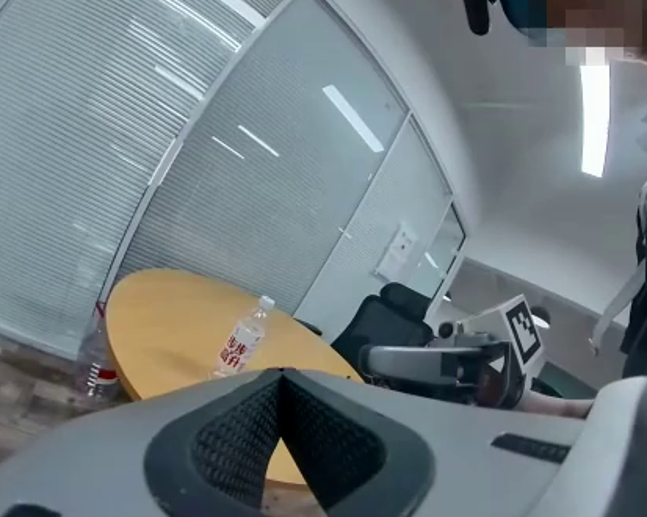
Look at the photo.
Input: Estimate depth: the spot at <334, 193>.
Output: 1347 millimeters
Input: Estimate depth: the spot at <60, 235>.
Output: 603 millimeters
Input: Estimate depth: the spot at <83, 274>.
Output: 703 millimeters
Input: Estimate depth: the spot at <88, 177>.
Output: 625 millimeters
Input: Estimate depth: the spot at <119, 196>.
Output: 725 millimeters
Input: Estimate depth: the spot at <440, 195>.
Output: 2053 millimeters
